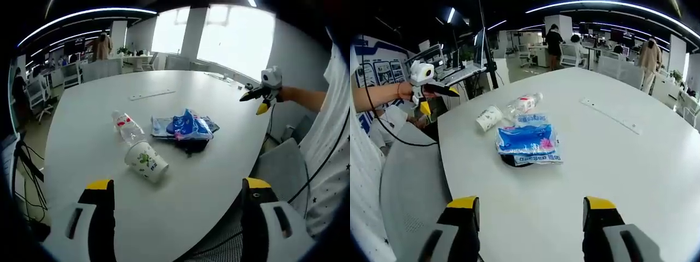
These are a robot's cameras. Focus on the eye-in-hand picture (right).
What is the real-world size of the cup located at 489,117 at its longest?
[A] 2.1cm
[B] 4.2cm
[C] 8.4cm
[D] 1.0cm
[C]
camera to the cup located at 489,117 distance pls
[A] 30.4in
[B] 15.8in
[B]
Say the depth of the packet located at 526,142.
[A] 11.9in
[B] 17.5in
[A]
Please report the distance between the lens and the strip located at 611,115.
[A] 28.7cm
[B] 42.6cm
[B]
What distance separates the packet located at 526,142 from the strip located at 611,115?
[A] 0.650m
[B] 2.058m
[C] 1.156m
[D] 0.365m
[D]
